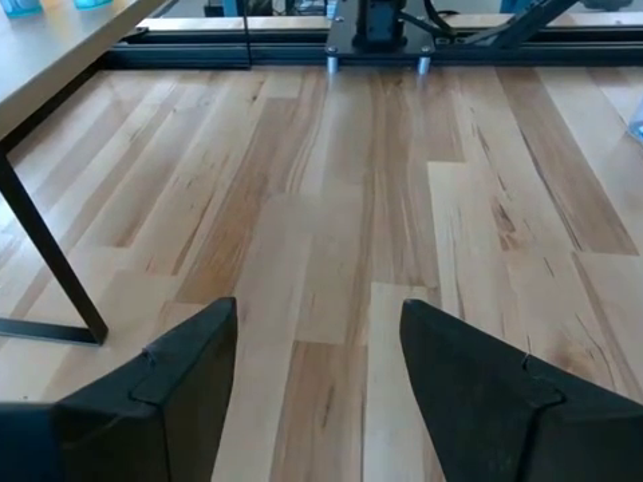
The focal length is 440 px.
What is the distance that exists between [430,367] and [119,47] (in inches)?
24.37

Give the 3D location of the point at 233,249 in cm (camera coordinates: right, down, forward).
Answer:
(-6.4, 0.6, 31.0)

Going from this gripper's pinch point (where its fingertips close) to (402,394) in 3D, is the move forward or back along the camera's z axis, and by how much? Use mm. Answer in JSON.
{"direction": "forward", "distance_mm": 122}

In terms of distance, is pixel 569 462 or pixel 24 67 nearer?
pixel 569 462

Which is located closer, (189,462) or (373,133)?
(189,462)

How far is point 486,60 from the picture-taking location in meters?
0.521

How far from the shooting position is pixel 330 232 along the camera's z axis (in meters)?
0.322

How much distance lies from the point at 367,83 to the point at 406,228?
0.800 feet

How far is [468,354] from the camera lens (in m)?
0.077

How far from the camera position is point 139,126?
444 millimetres

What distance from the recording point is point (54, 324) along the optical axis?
262mm

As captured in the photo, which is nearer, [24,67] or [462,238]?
[24,67]

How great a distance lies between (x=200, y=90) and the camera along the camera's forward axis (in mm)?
501

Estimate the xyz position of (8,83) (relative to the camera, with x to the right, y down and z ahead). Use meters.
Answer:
(-0.138, -0.069, 0.180)

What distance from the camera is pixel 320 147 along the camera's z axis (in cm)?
40.6

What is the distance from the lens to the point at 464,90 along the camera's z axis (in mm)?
482

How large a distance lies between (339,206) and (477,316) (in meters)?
0.132

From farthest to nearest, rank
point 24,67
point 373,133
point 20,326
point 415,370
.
point 373,133
point 20,326
point 24,67
point 415,370

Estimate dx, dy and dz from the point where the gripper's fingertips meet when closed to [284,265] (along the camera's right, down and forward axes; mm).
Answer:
(-27, -3, 189)

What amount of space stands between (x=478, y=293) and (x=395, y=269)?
0.175ft

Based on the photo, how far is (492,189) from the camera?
356 millimetres

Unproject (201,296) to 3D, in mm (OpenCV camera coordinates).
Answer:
(-79, 36, 279)

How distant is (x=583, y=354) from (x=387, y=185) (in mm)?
181

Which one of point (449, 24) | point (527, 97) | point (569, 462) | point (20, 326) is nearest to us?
point (569, 462)

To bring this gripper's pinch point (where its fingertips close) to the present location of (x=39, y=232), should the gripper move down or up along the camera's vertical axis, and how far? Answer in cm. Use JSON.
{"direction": "up", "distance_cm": 2.4}

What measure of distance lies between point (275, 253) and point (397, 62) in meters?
0.327

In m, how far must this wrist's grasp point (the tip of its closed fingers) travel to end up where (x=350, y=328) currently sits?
0.156
